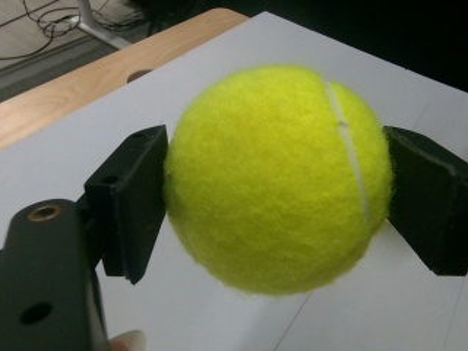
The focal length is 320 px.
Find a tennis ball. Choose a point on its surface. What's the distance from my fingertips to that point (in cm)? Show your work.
Where the fingertips would meet: at (266, 161), depth: about 10.8 cm
Tennis ball: at (280, 176), depth: about 6.1 cm
Ahead = object depth - fingertip depth = 6.1 - 10.8 = -4.7 cm
Right of the fingertips: about 0.1 cm
Down from the fingertips: about 0.5 cm
Straight-line distance = sqrt(ahead^2 + right^2 + down^2) = sqrt((-4.7)^2 + 0.1^2 + 0.5^2) = 4.7 cm
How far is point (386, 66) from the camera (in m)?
0.458
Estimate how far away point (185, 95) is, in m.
0.373
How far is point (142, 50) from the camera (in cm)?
47.2
